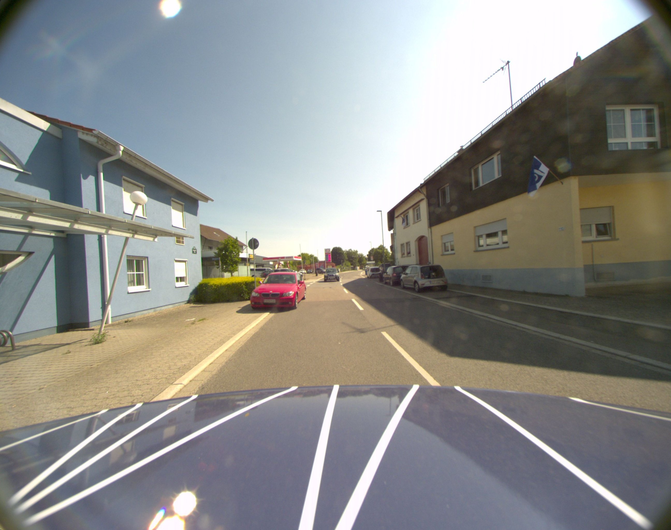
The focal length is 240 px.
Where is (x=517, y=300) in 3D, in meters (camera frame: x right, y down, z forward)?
(6.92, 1.26, 9.02)

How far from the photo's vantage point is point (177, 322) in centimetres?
794

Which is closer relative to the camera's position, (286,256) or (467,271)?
(467,271)

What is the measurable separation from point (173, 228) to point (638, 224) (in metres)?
19.4

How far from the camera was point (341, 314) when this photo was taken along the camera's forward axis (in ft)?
28.3

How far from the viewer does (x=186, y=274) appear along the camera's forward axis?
1152cm

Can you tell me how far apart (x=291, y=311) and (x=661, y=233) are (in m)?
14.9

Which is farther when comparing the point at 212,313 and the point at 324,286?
the point at 324,286

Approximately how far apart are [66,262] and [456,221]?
1712cm

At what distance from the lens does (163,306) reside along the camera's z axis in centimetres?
979

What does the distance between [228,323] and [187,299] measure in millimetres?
5409

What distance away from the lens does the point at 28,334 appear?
229 inches

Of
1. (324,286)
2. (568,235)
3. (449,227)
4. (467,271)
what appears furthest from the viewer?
(324,286)

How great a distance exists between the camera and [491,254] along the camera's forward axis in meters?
11.7

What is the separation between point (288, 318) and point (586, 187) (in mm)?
12008

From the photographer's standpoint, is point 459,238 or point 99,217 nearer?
point 99,217

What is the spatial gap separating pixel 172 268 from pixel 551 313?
1416 cm

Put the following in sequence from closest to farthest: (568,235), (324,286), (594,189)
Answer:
(568,235) → (594,189) → (324,286)

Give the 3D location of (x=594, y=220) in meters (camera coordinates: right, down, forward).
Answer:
(10.47, -1.92, 9.58)

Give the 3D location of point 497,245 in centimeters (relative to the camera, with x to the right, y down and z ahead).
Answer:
(801, -107, 1172)

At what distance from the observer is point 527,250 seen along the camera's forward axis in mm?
9763

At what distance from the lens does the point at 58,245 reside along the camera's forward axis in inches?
259

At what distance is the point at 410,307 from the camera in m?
9.39
